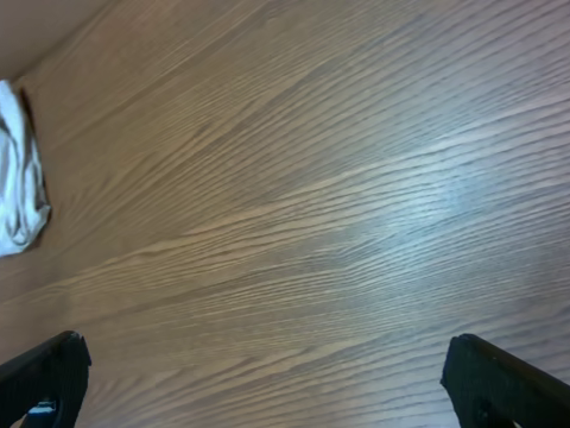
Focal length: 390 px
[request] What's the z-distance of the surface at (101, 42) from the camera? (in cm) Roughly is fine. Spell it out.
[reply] fifty-seven centimetres
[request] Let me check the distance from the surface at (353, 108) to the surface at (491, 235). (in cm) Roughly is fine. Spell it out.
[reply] eighteen centimetres
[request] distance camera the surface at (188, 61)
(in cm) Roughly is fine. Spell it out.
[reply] forty-nine centimetres
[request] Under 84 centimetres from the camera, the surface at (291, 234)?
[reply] yes
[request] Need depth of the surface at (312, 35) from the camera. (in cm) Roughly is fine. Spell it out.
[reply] forty-two centimetres
